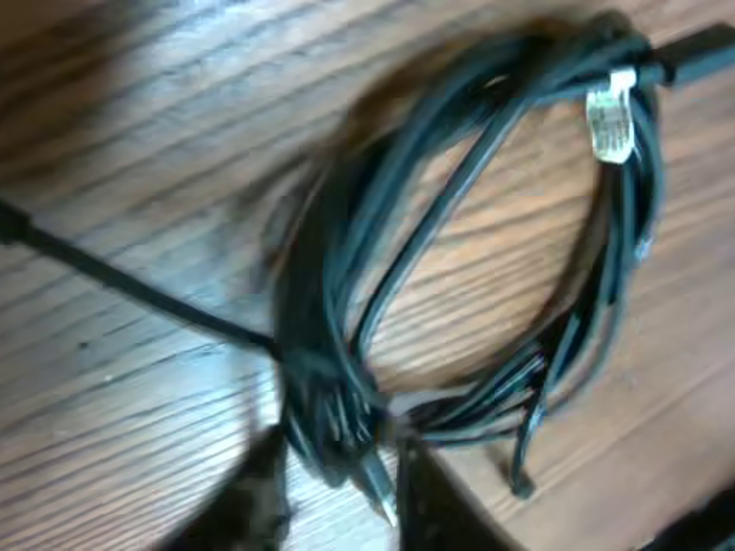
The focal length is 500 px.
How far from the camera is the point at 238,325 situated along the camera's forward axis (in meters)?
0.13

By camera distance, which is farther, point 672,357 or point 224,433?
point 672,357

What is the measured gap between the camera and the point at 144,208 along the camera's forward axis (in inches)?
4.13

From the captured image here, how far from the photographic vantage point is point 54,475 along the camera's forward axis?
128mm

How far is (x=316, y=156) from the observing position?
0.12 m

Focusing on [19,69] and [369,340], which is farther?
[369,340]

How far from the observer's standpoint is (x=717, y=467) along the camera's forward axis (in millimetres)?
390

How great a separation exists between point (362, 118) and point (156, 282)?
62mm

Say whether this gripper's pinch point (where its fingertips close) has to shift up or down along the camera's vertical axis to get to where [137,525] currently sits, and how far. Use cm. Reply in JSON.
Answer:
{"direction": "down", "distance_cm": 4.4}

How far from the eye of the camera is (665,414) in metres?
0.29

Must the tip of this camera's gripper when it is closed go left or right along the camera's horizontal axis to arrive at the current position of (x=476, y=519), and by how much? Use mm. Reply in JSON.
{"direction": "right", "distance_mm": 18}

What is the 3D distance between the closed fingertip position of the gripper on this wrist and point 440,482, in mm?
29

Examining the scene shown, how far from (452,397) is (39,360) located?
0.14 meters

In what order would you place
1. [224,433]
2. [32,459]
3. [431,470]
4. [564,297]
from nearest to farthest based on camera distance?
[431,470] → [32,459] → [224,433] → [564,297]

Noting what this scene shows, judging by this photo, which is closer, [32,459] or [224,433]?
[32,459]

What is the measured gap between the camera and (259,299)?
0.13 metres

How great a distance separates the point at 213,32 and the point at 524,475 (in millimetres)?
233

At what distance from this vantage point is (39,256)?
0.10 metres

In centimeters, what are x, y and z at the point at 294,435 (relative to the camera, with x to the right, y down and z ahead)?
(-2.2, 4.8, 14.8)

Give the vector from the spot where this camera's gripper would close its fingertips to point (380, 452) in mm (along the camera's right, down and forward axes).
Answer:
(9, 22, 62)

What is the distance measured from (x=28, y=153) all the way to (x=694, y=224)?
22.8 cm

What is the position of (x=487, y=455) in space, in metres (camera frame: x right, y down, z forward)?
(0.054, 0.081, 0.225)

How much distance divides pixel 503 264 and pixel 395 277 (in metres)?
0.04

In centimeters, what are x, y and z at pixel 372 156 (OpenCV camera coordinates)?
(0.1, -2.9, 12.0)

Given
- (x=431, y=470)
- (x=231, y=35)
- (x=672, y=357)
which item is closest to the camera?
(x=431, y=470)

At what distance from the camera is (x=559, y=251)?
175mm

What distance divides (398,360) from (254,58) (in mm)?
103
